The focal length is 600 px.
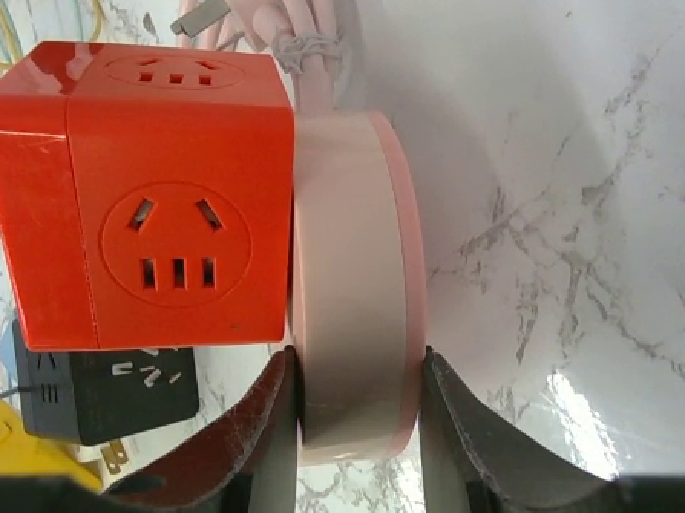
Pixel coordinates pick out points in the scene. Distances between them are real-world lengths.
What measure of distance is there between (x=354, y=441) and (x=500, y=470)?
0.07 metres

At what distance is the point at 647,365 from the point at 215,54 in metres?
0.14

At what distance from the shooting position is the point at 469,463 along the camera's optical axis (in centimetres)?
8.1

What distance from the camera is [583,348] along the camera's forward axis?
0.17m

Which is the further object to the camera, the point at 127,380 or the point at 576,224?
the point at 127,380

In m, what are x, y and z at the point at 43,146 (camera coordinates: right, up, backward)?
(-0.056, 0.021, -0.116)

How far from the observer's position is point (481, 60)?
18.7 centimetres

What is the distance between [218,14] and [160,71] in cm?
9.8

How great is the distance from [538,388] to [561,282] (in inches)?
1.31

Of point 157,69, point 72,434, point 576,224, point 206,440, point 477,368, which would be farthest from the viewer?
point 72,434

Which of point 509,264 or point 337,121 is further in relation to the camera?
point 509,264

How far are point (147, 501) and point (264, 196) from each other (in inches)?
3.82

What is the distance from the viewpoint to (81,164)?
0.388ft

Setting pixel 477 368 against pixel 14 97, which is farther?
pixel 477 368

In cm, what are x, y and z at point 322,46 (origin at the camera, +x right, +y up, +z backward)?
(-0.7, 7.1, -20.6)

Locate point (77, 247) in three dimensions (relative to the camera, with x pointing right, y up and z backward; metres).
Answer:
(-0.055, 0.002, -0.127)

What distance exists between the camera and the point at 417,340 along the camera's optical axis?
0.13 metres

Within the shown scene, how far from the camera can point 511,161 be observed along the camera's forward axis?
0.18m

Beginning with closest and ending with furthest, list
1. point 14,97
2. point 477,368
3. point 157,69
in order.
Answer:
1. point 14,97
2. point 157,69
3. point 477,368

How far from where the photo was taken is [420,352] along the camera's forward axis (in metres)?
0.13

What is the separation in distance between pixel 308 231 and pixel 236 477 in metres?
0.06

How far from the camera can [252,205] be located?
127 mm

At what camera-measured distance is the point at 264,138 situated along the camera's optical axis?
4.75 inches
